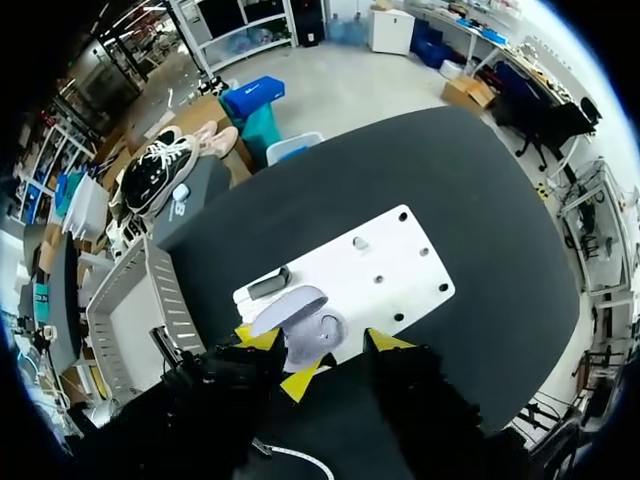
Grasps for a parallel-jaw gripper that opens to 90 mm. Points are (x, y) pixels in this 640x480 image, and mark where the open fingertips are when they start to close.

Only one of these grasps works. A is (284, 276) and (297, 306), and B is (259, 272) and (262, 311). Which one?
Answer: B

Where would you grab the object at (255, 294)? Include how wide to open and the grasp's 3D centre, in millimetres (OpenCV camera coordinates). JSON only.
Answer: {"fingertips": [[262, 274], [275, 302]], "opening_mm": 44, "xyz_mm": [-78, 52, 286]}

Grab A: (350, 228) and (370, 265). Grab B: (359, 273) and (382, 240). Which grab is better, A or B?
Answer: A

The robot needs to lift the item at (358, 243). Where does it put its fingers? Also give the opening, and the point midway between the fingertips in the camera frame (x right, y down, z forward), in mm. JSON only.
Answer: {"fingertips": [[352, 258], [365, 238]], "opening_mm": 35, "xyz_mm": [48, -4, 287]}

